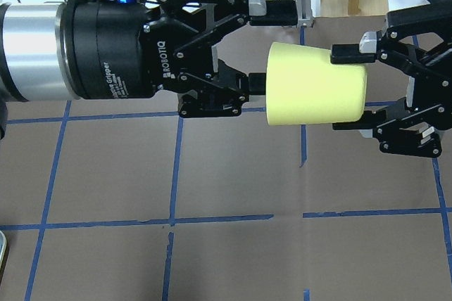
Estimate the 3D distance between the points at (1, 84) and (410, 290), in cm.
64.5
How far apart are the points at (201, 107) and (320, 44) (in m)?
0.662
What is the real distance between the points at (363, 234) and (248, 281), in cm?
21.6
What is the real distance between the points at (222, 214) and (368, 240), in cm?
26.7
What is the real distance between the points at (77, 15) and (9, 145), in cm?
74.2
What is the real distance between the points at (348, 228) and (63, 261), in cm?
50.9
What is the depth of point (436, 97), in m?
0.431
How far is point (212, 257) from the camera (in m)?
0.862
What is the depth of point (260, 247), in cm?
86.4
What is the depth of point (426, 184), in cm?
89.9
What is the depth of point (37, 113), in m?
1.011
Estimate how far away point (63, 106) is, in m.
1.011
